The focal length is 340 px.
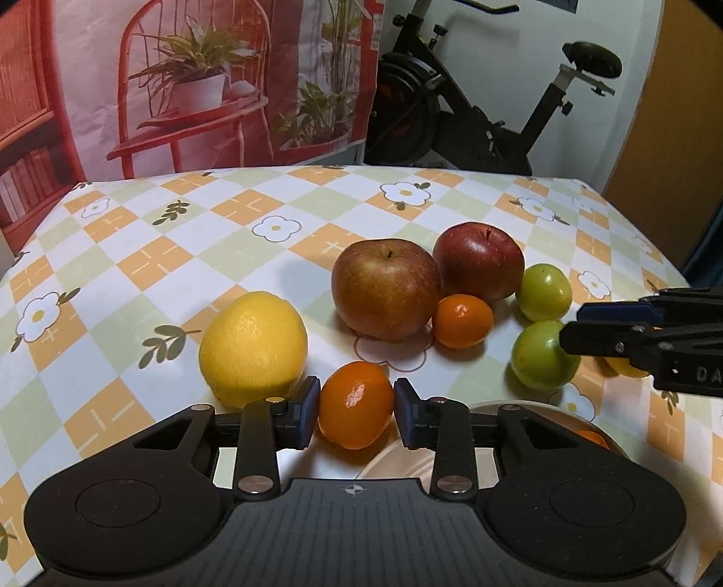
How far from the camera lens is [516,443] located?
0.073 m

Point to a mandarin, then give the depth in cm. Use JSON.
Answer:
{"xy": [356, 406], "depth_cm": 14.3}

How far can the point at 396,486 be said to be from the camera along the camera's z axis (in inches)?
2.40

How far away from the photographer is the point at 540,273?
225mm

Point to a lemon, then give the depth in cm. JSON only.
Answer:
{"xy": [253, 347], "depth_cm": 15.0}

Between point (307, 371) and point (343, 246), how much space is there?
0.126 m

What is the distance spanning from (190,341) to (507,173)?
123.8 cm

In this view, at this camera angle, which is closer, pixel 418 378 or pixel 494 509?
pixel 494 509

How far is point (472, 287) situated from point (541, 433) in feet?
0.482

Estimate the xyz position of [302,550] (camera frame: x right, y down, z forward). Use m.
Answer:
(-0.008, 0.039, 0.043)

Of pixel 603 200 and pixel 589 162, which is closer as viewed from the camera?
pixel 603 200

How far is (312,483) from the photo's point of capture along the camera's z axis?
0.061m

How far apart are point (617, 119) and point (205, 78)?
141.1 centimetres

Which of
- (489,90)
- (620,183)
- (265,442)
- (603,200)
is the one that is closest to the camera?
(265,442)

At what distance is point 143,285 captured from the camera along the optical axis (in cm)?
23.3

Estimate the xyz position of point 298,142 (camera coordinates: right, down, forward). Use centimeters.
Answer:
(-17.9, -51.5, 97.2)

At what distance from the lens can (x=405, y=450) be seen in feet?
0.469

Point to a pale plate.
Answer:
(533, 404)

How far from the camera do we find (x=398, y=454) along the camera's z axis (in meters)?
0.142

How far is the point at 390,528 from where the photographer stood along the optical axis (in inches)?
1.90
